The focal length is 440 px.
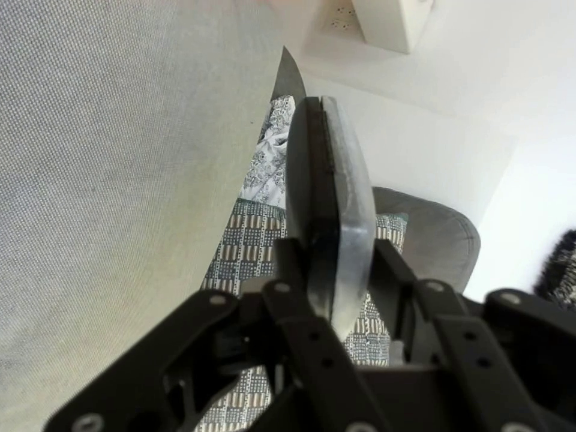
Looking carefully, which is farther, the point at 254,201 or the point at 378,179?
the point at 378,179

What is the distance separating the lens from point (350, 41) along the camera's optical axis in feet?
3.703

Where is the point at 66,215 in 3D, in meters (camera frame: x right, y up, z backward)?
(-0.115, 0.000, -0.220)

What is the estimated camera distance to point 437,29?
3.430 ft

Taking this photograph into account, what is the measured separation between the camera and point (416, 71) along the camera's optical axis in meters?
1.085

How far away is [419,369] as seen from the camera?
0.098 m

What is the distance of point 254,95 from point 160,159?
12.8 centimetres

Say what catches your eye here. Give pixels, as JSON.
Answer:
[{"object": "glasses case", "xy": [328, 203]}]

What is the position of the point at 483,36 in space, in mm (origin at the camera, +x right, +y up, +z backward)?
(433, 401, -1024)

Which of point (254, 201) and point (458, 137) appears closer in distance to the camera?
point (254, 201)

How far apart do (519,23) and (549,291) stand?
0.628 metres

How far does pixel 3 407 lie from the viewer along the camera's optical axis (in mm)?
268

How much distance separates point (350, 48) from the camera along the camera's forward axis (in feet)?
3.706

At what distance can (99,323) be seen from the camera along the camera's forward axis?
0.284 meters

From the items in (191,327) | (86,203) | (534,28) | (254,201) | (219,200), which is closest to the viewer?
(191,327)

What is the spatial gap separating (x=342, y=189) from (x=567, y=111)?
1.067m

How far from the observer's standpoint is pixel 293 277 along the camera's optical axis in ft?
0.438

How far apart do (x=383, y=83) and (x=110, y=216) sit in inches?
38.85
